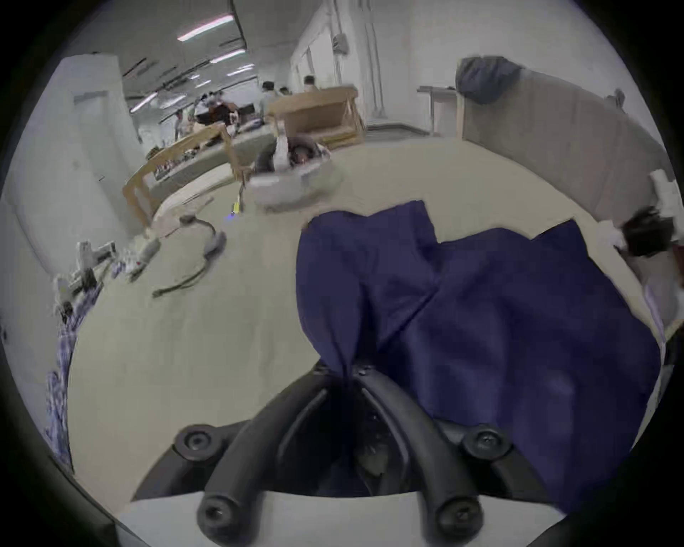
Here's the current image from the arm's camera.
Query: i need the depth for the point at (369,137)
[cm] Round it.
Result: I'd estimate 259cm.
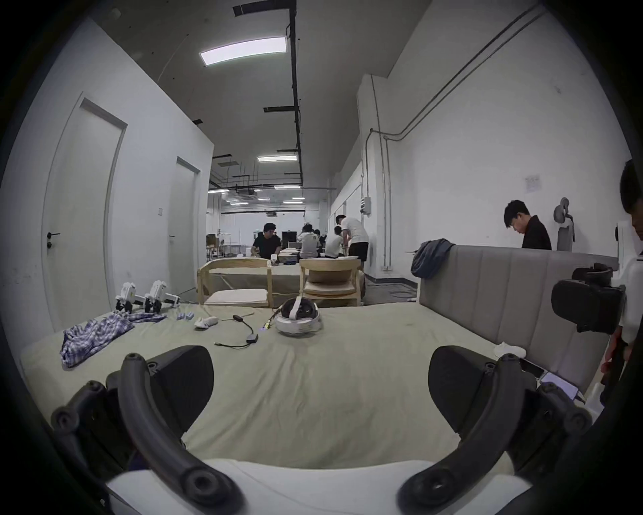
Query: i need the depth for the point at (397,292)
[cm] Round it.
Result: I'd estimate 322cm.
